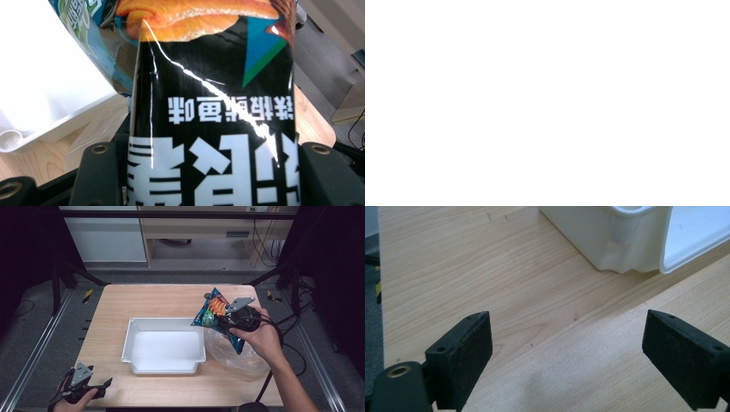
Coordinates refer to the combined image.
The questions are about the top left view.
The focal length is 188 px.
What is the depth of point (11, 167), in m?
0.211
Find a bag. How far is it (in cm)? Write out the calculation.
Location: (210, 103)
Opposite edges: (133, 104), (293, 100)
Size in the image = sqrt((293 - 133)^2 + (104 - 100)^2) = 160 px
True size: about 5.4 cm
Distance = focal length * true size / size in the image = 188 * 5.4 / 160 = 6.3 cm
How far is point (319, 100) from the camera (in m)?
1.392
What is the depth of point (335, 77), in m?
1.575
